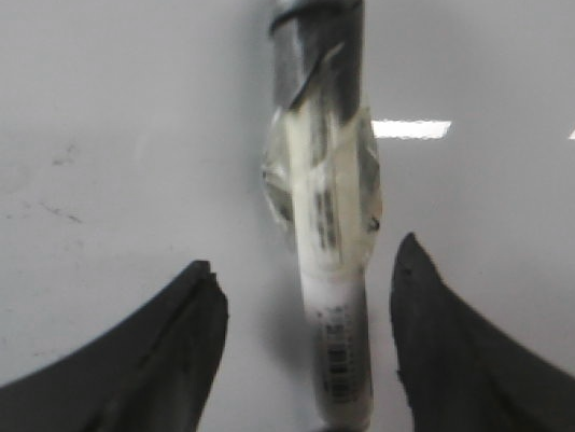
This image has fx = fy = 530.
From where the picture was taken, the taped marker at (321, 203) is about 0.11 m away.
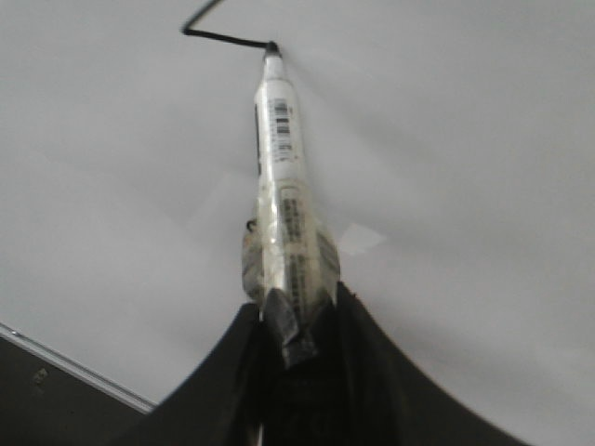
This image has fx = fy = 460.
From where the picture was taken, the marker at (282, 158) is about 0.16 m away.
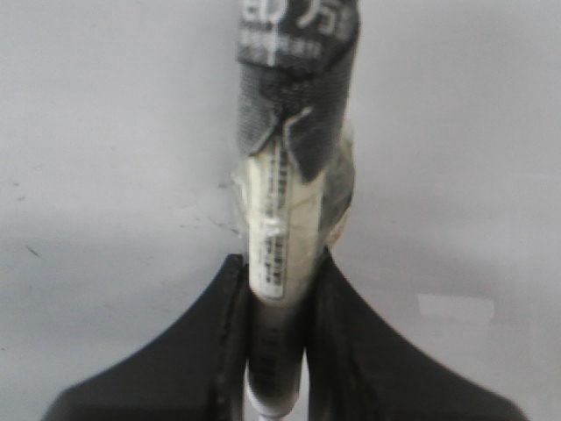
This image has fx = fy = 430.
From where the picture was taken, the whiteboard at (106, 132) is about 0.11 m away.
